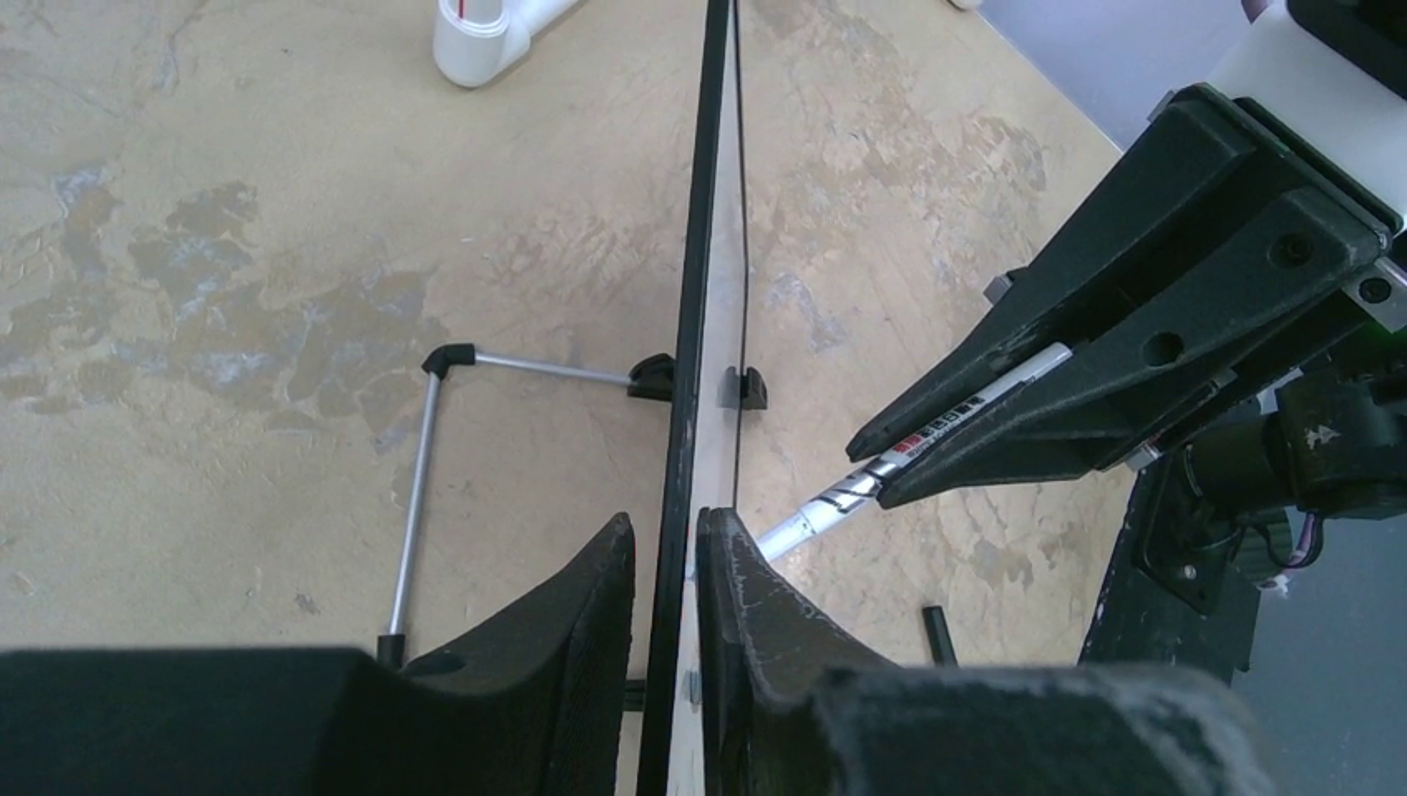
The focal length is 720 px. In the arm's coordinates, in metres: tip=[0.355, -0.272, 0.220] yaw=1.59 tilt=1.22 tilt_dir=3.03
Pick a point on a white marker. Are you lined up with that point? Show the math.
White marker: at (856, 488)
Spot straight below the gripper: (545, 601)
Gap right in the picture ≈ 0.061 m
Gap up in the picture ≈ 0.019 m
Picture right, in the arm's axes = (cos(yaw), sin(yaw)) = (cos(1.59), sin(1.59)) = (-0.019, 1.000)
Picture up, in the arm's axes = (-sin(yaw), cos(yaw)) = (-1.000, -0.019)
Move = gap right · picture right + gap up · picture up = 0.061 · (-0.019, 1.000) + 0.019 · (-1.000, -0.019) = (-0.020, 0.061) m
Target = tip + move = (0.355, -0.272) + (-0.020, 0.061) = (0.335, -0.211) m
Distance to move = √((-0.020)² + 0.061²) = 0.064 m
Lined up (within 0.02 m)? 0.064 ≥ 0.02, so no
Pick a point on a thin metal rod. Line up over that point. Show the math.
Thin metal rod: at (432, 388)
Spot straight below the gripper: (545, 601)
Gap right in the picture ≈ -0.061 m
Gap up in the picture ≈ 0.094 m
Picture right, in the arm's axes = (cos(yaw), sin(yaw)) = (cos(1.59), sin(1.59)) = (-0.019, 1.000)
Picture up, in the arm's axes = (-sin(yaw), cos(yaw)) = (-1.000, -0.019)
Move = gap right · picture right + gap up · picture up = -0.061 · (-0.019, 1.000) + 0.094 · (-1.000, -0.019) = (-0.093, -0.063) m
Target = tip + move = (0.355, -0.272) + (-0.093, -0.063) = (0.262, -0.335) m
Distance to move = √((-0.093)² + (-0.063)²) = 0.112 m
Lined up already (within 0.02 m)? 0.112 ≥ 0.02, so no
